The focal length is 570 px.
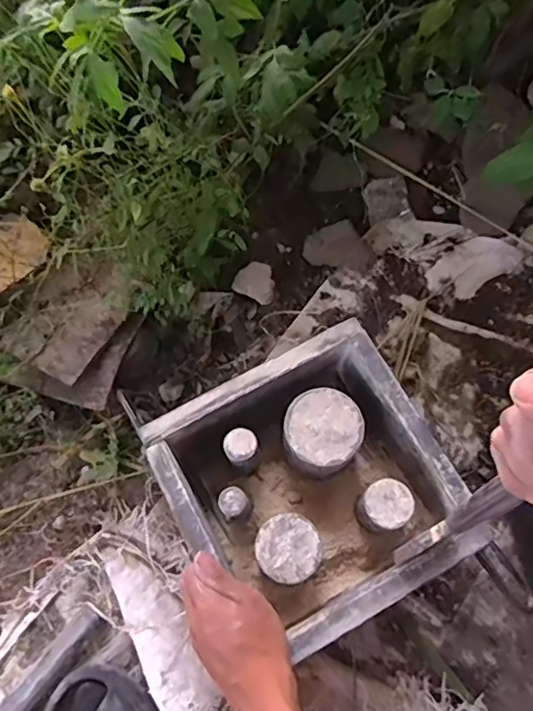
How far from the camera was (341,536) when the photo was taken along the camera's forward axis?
56.1 cm

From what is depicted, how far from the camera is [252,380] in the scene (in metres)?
0.554

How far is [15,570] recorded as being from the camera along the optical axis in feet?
2.018

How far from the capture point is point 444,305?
0.710 meters

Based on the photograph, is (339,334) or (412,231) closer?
(339,334)

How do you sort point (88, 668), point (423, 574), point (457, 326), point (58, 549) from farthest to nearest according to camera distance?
point (457, 326), point (58, 549), point (88, 668), point (423, 574)

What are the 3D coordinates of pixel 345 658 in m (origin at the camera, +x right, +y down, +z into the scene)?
(0.080, 0.310, 0.583)

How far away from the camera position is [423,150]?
741mm

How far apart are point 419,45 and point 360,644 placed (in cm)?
63.8

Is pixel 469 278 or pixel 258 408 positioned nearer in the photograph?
pixel 258 408

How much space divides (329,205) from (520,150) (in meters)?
0.270

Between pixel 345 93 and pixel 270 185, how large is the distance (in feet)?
0.497

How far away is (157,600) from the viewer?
57.5 centimetres

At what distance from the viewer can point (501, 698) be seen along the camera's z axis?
57.2 centimetres

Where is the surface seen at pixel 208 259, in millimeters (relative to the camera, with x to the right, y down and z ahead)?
(-65, -108, 642)

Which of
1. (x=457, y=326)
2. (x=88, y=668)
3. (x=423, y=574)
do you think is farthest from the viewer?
(x=457, y=326)

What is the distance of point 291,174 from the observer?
72.5 cm

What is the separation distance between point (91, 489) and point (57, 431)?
0.078 metres

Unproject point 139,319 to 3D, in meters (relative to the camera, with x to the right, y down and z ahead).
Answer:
(-0.147, -0.042, 0.657)

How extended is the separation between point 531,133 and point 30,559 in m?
0.667

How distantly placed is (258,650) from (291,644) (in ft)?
0.145

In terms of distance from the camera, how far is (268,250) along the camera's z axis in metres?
0.731

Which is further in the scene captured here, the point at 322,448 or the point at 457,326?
the point at 457,326
